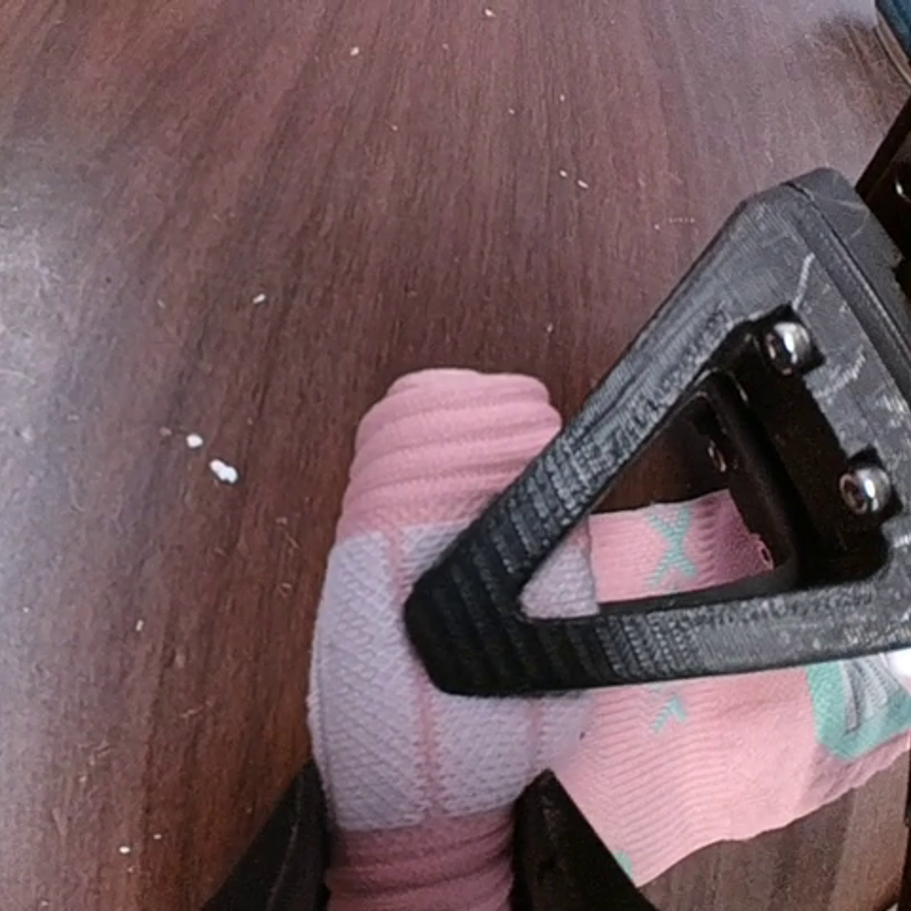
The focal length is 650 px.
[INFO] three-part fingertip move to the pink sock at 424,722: left: 0.0cm, up: 2.5cm, back: 0.6cm
